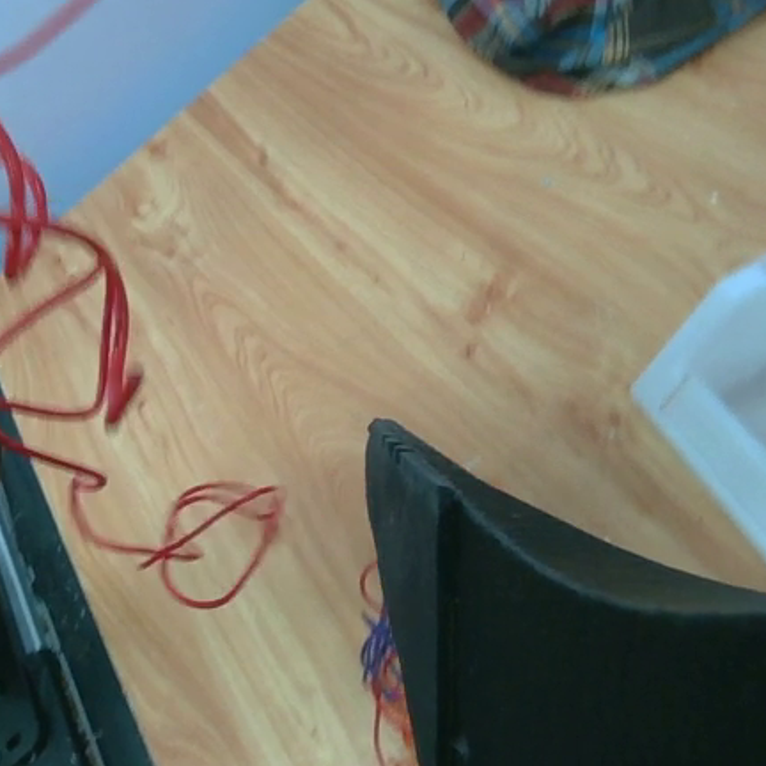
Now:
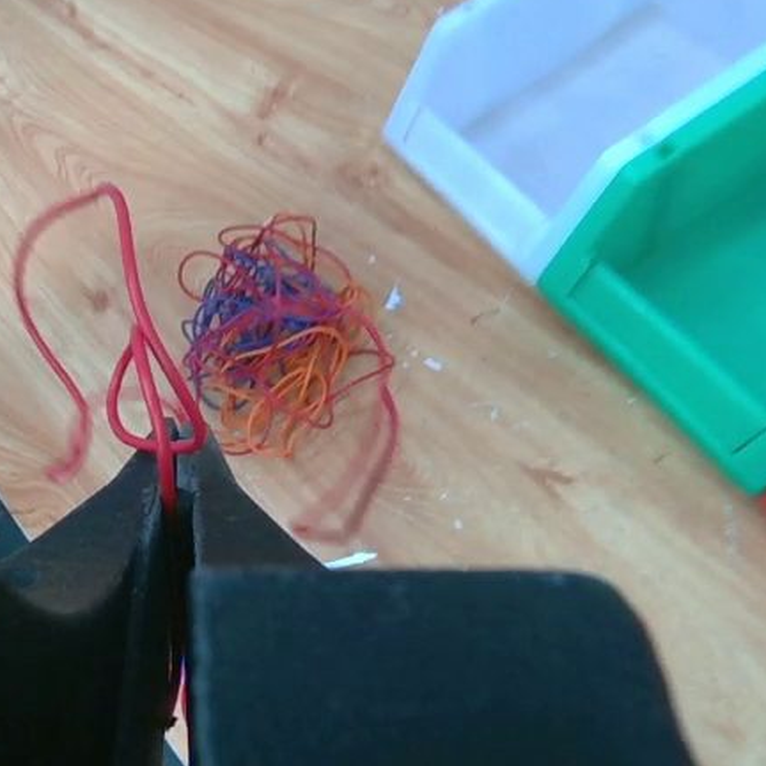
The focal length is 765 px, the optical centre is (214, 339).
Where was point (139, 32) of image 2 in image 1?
[333, 192]
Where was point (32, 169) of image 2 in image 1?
[209, 347]
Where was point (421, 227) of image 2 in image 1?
[676, 512]
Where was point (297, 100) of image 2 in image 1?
[517, 304]
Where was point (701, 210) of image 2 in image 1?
out of view
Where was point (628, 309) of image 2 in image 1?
out of view
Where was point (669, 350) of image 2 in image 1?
out of view
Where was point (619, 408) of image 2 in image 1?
out of view
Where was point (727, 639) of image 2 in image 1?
out of view
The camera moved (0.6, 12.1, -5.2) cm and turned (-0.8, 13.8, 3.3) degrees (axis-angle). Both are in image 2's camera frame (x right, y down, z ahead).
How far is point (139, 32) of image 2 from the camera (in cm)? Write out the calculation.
Same point in image 1: (333, 192)
Lens distortion: small
With the camera's turn undone = (333, 192) rotated by (0.8, -13.8, -3.3) degrees = (139, 181)
Disparity in y = 181 - 32 = 149 px
Pixels from centre = 181 - 339 = -158 px
Depth = (focal length * move down - pixels from centre * move ahead) / disparity = (765 * 12.1 - (-158) * (-5.2)) / 149 = (9256.5 - 821.6) / 149 = 8434.9 / 149 = 56.6 cm
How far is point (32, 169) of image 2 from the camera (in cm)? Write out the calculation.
Same point in image 1: (209, 347)
Lens distortion: small
With the camera's turn undone = (209, 347) rotated by (0.8, -13.8, -3.3) degrees = (21, 342)
Disparity in y = 342 - 169 = 173 px
Pixels from centre = 342 - 339 = 3 px
Depth = (focal length * move down - pixels from centre * move ahead) / disparity = (765 * 12.1 - 3 * (-5.2)) / 173 = (9256.5 - (-15.6)) / 173 = 9272.1 / 173 = 53.6 cm
